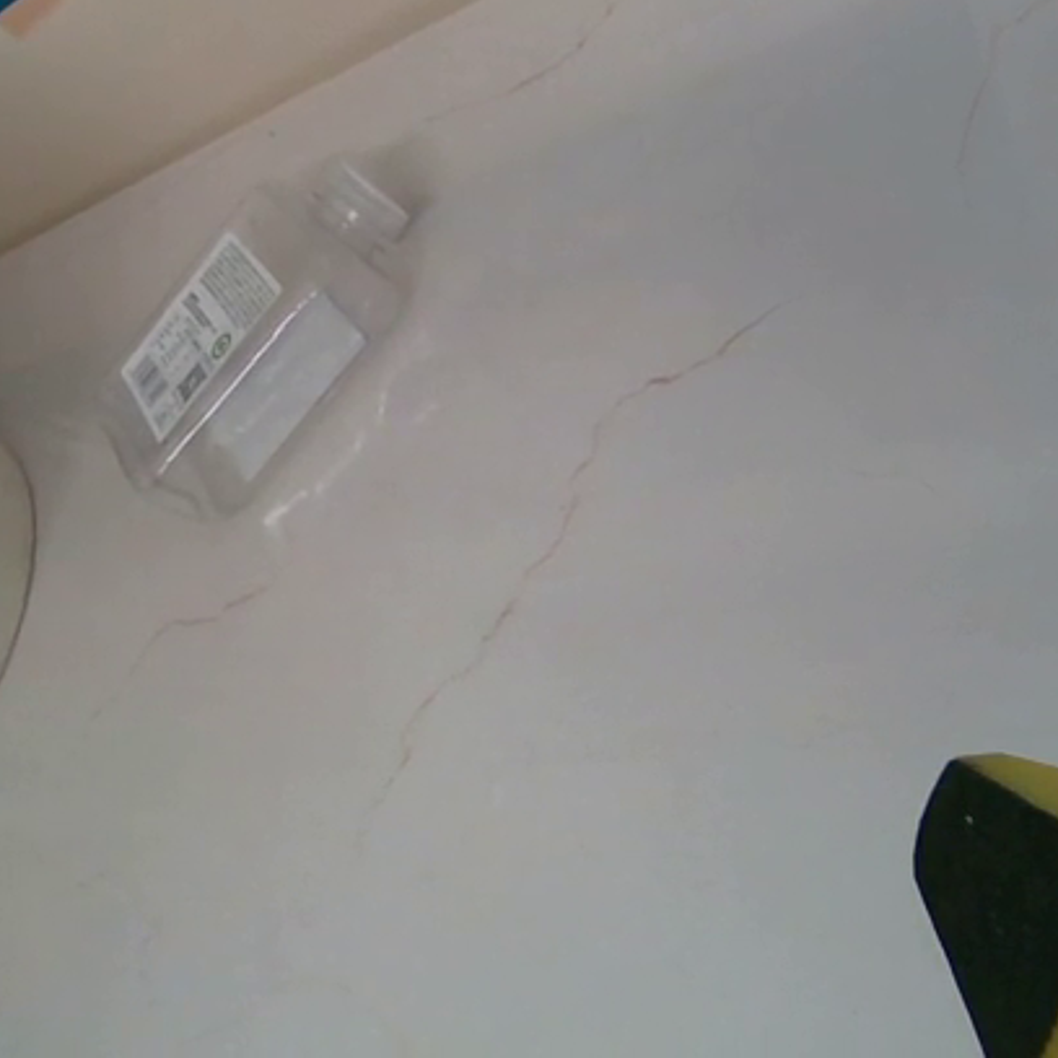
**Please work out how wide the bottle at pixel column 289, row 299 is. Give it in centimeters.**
8.1

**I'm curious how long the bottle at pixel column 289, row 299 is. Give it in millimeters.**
161

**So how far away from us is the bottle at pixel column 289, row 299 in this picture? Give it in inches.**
16.3

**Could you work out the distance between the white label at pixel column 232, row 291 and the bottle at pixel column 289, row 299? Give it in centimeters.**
4.0

